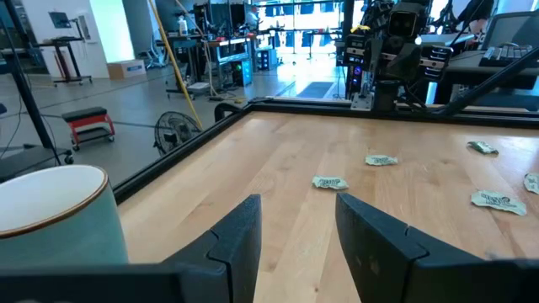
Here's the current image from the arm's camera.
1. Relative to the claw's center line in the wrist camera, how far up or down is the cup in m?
down 0.051 metres
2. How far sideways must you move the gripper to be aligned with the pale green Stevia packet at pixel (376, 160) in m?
right 0.172 metres
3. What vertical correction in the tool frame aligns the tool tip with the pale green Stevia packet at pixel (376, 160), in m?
down 0.117 metres
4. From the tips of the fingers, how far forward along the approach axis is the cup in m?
approx. 0.055 metres
